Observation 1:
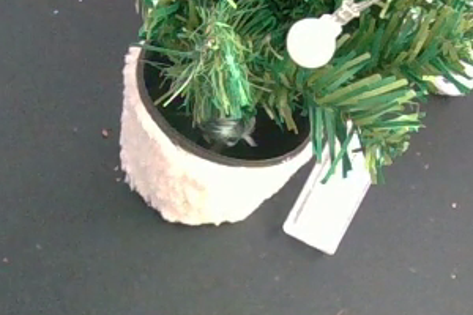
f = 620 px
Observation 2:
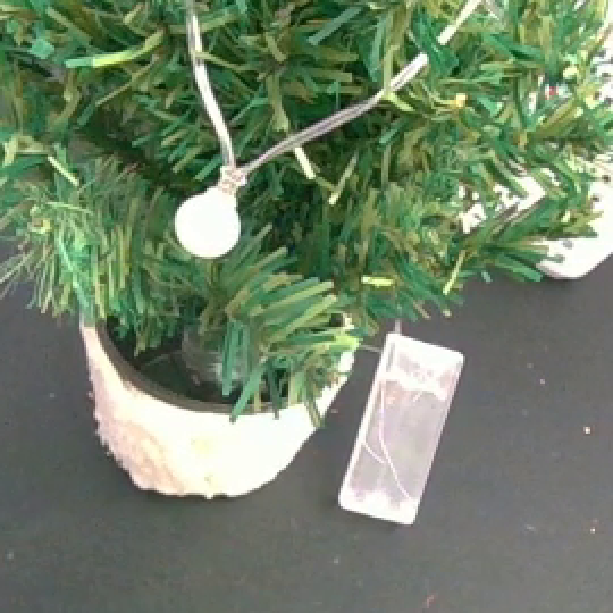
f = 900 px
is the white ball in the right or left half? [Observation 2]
left
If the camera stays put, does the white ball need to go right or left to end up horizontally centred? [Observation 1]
left
